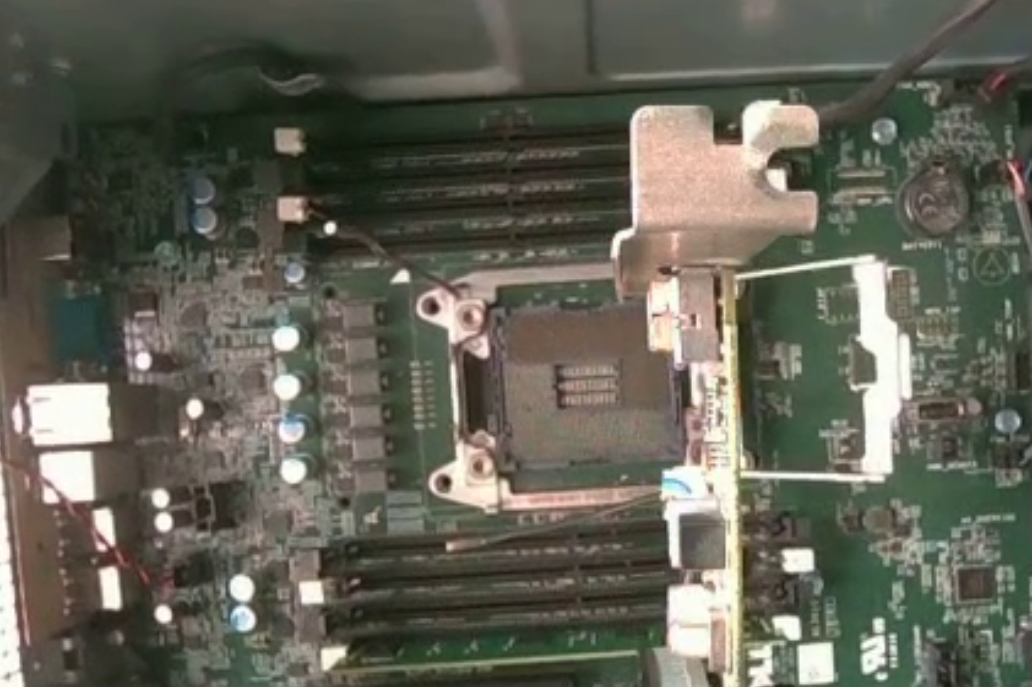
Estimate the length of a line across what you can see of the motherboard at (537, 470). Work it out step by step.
Real size: about 28.9 cm
Opposite edges: (107, 505), (1026, 431)
Size in the image = sqrt((1026 - 107)^2 + (505 - 431)^2) = 922 px
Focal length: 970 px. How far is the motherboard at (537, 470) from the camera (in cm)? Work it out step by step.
Depth = focal length * real size / size in the image = 970 * 28.9 / 922 = 30.4 cm
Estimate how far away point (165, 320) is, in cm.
30.4
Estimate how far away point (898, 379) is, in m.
0.26
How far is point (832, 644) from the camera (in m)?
0.31
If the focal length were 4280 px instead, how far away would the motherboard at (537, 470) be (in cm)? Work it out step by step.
Depth = focal length * real size / size in the image = 4280 * 28.9 / 922 = 134.2 cm
